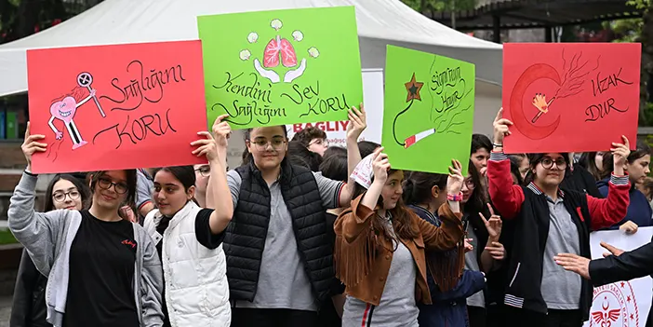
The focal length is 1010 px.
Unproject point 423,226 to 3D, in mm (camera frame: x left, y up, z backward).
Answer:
(-516, -336, -5340)

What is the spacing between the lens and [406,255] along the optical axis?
5.18 meters

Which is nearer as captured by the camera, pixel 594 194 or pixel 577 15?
pixel 594 194

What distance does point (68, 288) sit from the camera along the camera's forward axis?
4523 millimetres

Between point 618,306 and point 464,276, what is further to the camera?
point 618,306

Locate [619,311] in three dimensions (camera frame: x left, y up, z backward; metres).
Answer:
(-1.99, -1.00, -6.82)

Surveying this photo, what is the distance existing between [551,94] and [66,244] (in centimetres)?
285

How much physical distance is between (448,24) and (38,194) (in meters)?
11.9

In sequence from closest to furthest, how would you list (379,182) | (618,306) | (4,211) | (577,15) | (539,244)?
1. (379,182)
2. (539,244)
3. (618,306)
4. (4,211)
5. (577,15)

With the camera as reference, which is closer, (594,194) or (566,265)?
(566,265)

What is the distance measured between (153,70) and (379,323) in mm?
1687

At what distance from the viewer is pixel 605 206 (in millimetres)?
6047

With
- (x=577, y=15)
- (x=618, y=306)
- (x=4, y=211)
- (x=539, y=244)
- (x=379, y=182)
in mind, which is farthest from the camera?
(x=577, y=15)

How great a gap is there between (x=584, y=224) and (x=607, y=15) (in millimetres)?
15083

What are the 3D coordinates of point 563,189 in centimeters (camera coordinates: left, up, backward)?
(-143, -16, -609)

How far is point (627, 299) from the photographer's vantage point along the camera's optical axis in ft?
22.5

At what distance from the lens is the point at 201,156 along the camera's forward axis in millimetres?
4699

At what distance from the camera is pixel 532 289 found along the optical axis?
571 centimetres

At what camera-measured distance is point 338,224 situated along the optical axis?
5.00 metres

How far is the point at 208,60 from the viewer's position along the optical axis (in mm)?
5074

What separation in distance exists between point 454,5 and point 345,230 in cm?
2085

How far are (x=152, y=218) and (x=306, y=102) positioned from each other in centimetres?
100

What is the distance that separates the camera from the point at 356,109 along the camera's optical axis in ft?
17.2
